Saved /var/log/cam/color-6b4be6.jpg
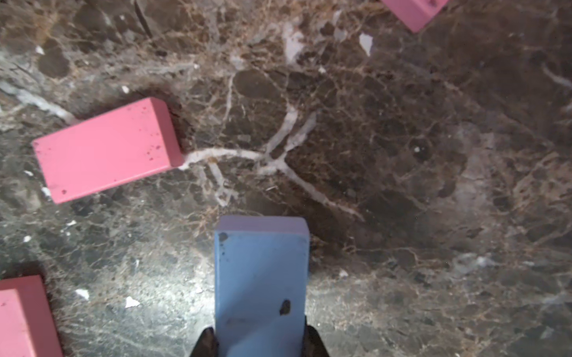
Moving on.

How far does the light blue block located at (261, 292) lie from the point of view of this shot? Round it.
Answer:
About 8 centimeters
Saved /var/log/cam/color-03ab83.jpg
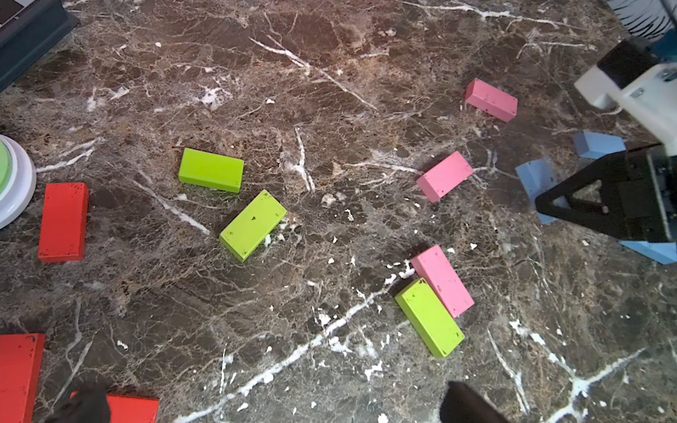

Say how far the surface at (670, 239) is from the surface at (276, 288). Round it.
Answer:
About 30 centimeters
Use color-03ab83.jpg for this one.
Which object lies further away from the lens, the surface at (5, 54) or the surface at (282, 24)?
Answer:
The surface at (282, 24)
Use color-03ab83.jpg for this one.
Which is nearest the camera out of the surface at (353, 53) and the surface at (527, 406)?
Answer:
The surface at (527, 406)
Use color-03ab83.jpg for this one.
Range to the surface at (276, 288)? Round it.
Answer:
About 31 centimeters
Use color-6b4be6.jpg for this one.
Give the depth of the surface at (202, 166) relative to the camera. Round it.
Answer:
About 12 centimeters
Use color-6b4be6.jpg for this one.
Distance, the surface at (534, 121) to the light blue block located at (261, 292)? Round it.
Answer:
About 13 centimeters
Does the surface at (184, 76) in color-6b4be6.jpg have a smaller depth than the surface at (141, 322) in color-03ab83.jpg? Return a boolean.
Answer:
True
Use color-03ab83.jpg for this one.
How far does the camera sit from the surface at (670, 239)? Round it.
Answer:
About 31 centimeters
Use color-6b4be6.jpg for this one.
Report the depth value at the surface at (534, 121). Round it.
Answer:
About 12 centimeters
